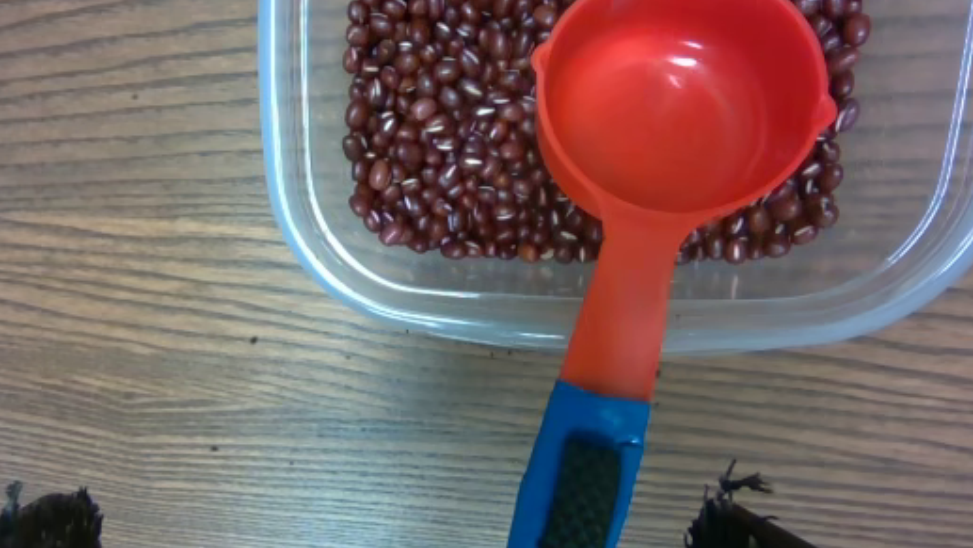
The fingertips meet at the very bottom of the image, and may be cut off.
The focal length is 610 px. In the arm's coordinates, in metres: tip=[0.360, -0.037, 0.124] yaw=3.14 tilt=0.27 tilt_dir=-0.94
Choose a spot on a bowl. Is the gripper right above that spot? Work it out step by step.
Bowl: at (819, 296)
Going straight down, the gripper lands at: (459, 326)
Offset right in the picture ≈ 0.085 m
Offset up in the picture ≈ 0.028 m
Picture right, in the arm's axes = (cos(yaw), sin(yaw)) = (cos(3.14), sin(3.14)) = (-1.000, 0.002)
Picture up, in the arm's axes = (-sin(yaw), cos(yaw)) = (-0.002, -1.000)
Move = offset right × picture right + offset up × picture up = 0.085 × (-1.000, 0.002) + 0.028 × (-0.002, -1.000) = (-0.085, -0.028) m
Goal = tip + move = (0.360, -0.037) + (-0.085, -0.028) = (0.275, -0.065) m
Length of the move = √((-0.085)² + (-0.028)²) = 0.089 m
Lined up (within 0.02 m)? 0.089 ≥ 0.02, so no
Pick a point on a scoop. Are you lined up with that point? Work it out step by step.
Scoop: at (685, 106)
Going straight down, the gripper lands at: (459, 326)
Offset right in the picture ≈ 0.060 m
Offset up in the picture ≈ 0.072 m
Picture right, in the arm's axes = (cos(yaw), sin(yaw)) = (cos(3.14), sin(3.14)) = (-1.000, 0.002)
Picture up, in the arm's axes = (-sin(yaw), cos(yaw)) = (-0.002, -1.000)
Move = offset right × picture right + offset up × picture up = 0.060 × (-1.000, 0.002) + 0.072 × (-0.002, -1.000) = (-0.060, -0.072) m
Goal = tip + move = (0.360, -0.037) + (-0.060, -0.072) = (0.300, -0.109) m
Length of the move = √((-0.060)² + (-0.072)²) = 0.094 m
Lined up (within 0.02 m)? 0.094 ≥ 0.02, so no
